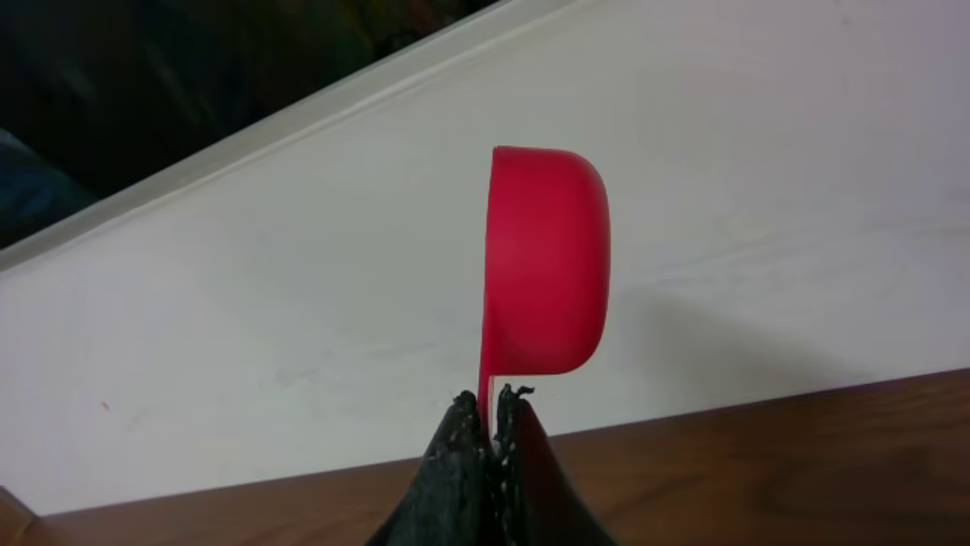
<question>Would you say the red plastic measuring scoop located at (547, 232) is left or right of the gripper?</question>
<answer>Right</answer>
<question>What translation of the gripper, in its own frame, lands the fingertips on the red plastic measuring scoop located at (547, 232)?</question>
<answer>1.3 cm right, 3.9 cm up and 1.6 cm forward</answer>
